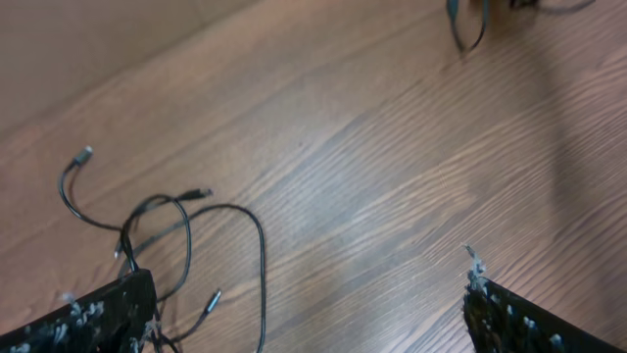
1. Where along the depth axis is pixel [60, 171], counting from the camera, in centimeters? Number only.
46.3
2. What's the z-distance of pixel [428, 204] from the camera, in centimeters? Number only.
44.2
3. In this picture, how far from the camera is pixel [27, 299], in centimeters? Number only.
42.7
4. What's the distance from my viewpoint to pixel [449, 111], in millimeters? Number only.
468
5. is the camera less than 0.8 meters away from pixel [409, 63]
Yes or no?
Yes
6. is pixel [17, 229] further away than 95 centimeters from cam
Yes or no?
No
